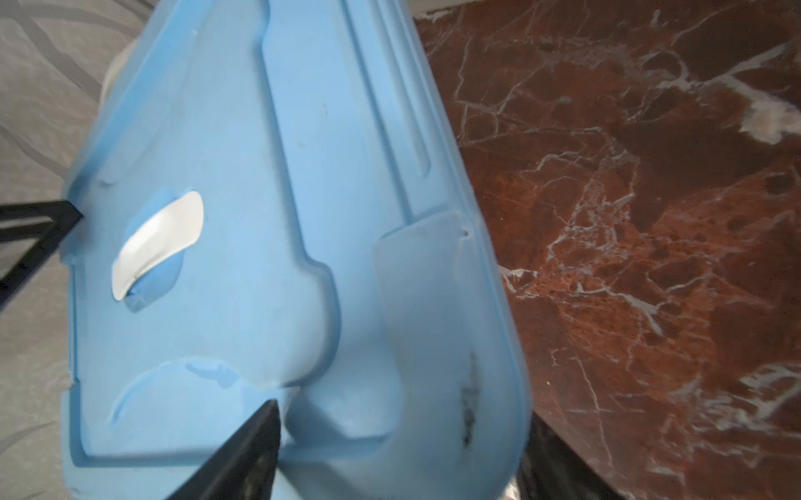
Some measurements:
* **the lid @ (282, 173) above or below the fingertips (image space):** above
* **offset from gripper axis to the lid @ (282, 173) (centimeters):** left 4.3, up 6.2
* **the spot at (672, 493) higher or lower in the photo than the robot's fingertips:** lower
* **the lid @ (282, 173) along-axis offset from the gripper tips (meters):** 0.057
